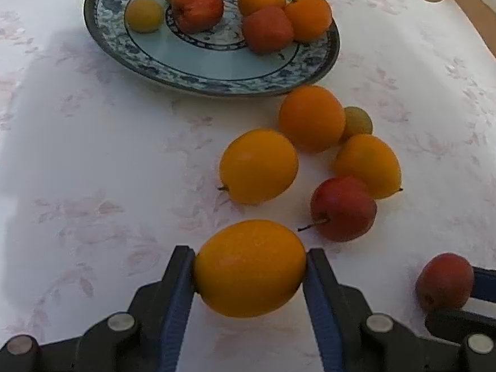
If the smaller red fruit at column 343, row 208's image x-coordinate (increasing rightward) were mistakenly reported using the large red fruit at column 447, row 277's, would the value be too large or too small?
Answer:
too large
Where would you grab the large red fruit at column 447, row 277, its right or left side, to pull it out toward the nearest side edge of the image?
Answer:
right
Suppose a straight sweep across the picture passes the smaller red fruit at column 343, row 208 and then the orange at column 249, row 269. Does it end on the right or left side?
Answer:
left
